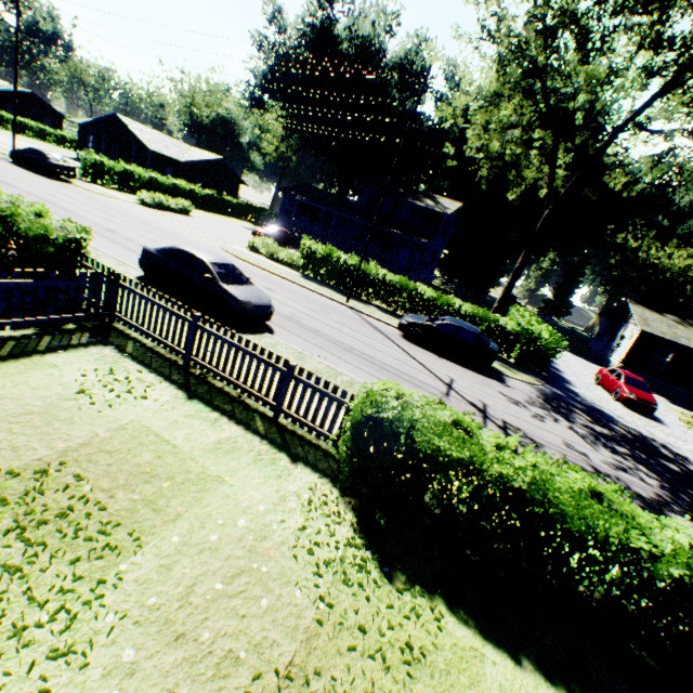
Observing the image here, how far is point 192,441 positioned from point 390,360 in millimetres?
8734

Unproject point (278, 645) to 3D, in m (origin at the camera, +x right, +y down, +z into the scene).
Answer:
(-0.69, 3.06, 3.54)

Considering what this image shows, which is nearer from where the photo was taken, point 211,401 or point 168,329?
point 211,401

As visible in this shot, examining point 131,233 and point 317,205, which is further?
point 317,205

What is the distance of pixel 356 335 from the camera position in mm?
14906

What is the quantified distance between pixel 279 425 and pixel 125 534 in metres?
3.30

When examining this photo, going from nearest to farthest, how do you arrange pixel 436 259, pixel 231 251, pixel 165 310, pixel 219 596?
pixel 219 596, pixel 165 310, pixel 231 251, pixel 436 259

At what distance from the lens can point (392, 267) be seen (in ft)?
117

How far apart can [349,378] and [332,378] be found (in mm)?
604

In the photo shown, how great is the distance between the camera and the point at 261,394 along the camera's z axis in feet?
23.9

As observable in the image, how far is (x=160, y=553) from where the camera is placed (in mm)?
3969

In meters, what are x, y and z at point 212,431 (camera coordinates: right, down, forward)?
(-2.38, 1.51, 6.17)

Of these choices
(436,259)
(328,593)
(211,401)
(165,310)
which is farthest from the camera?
(436,259)

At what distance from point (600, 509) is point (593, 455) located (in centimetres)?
816

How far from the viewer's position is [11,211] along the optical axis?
27.3 ft

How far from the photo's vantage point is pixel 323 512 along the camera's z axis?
527 centimetres

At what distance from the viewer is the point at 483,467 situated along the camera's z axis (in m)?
5.08

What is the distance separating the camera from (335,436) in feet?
22.2

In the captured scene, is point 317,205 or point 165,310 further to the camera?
point 317,205

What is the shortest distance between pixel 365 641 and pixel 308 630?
0.66 meters

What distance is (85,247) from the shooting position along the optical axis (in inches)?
346

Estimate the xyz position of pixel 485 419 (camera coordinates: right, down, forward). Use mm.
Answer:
(4442, 2333, 11062)

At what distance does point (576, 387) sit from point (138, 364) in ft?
74.1
